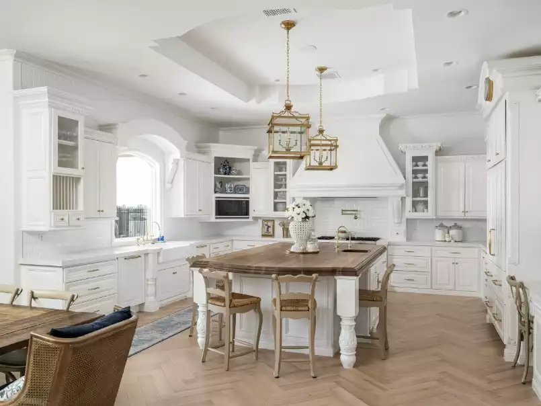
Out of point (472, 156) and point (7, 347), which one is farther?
point (472, 156)

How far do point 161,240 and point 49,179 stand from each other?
2.67 m

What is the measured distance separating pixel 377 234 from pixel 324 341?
4.01m

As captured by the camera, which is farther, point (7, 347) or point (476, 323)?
point (476, 323)

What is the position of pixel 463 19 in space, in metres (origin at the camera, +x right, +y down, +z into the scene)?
(1.58, -1.50, 3.77)

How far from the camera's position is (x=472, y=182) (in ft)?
23.9

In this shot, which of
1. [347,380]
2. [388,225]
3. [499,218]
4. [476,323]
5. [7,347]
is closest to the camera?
[7,347]

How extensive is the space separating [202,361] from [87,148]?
109 inches

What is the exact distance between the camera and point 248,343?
15.0 ft

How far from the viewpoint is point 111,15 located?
3.71m

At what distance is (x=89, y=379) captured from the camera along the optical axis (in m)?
2.21

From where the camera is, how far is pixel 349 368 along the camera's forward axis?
4.00m

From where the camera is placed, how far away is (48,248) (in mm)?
5027

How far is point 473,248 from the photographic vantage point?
705 cm

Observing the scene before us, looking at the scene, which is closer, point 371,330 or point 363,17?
point 363,17

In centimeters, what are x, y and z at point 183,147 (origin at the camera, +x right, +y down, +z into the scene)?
(-137, -87, 721)

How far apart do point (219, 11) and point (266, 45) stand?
1577mm

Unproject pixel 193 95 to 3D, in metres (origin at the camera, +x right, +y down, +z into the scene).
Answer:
(-1.06, -1.50, 6.41)

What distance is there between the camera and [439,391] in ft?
11.6

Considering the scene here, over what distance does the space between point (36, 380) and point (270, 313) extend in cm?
271

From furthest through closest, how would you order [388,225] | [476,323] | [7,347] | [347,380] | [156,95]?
1. [388,225]
2. [156,95]
3. [476,323]
4. [347,380]
5. [7,347]

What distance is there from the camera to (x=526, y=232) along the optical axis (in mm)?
4215

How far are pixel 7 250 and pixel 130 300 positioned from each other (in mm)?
1586
